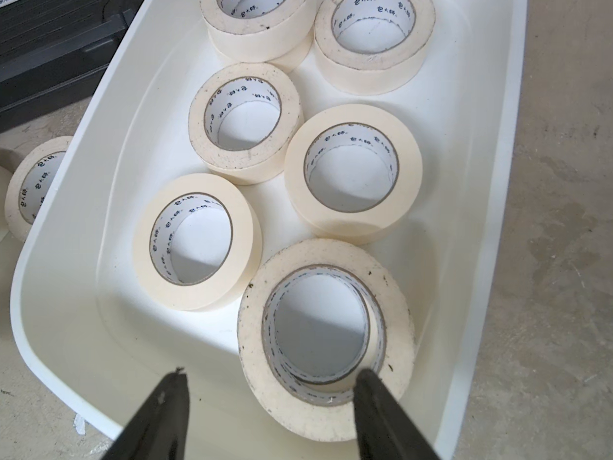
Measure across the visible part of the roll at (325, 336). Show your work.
Real size ≈ 11.4 cm
Opposite edges: (257, 399), (391, 276)
Apparent size = √((391 - 257)² + (399 - 276)²) = 182 px
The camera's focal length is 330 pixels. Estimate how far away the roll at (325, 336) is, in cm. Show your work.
Depth = focal length × real size / apparent size = 330 × 11.4 / 182 = 20.7 cm
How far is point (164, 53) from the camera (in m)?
0.357
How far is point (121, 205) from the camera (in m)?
0.338
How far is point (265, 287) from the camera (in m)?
0.231
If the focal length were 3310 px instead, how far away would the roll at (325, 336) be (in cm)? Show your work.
Depth = focal length × real size / apparent size = 3310 × 11.4 / 182 = 207.3 cm
